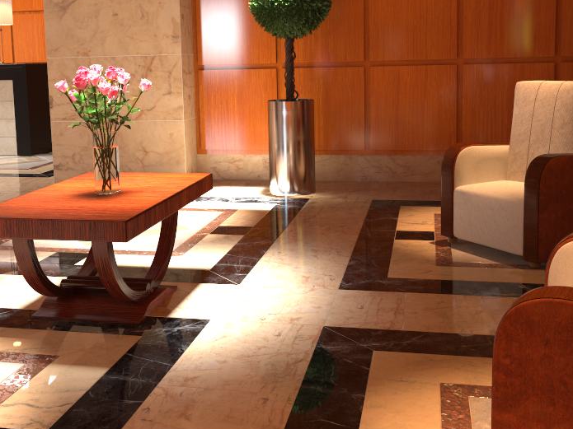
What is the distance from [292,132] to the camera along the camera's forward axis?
19.5ft

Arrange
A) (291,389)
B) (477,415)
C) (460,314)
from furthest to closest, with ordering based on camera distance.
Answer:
1. (460,314)
2. (291,389)
3. (477,415)

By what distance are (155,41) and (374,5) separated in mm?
1983

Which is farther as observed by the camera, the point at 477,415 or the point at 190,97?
the point at 190,97

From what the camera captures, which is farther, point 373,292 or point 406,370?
point 373,292

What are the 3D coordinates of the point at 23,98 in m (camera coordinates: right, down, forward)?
(-3.24, -1.43, 8.82)

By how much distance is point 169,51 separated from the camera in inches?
253

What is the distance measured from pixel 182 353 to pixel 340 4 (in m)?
4.32

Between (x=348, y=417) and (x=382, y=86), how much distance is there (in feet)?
14.7

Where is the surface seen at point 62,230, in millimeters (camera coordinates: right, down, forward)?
(-874, 61, 2839)

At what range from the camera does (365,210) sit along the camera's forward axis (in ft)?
17.9

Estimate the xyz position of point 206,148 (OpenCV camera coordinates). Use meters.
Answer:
(-0.76, -0.63, 6.90)

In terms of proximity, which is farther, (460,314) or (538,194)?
(538,194)

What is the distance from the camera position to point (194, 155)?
6.89m

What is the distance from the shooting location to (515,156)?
14.5ft

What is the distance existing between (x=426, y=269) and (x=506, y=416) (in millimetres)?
2207

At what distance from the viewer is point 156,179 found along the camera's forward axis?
3718 millimetres

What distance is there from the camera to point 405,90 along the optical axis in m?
6.44

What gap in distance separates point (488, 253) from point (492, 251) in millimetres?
46

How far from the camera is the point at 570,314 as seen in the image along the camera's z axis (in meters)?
1.65

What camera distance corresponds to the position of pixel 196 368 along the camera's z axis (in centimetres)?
277

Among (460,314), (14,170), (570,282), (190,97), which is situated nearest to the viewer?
(570,282)

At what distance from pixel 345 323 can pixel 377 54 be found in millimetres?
3763
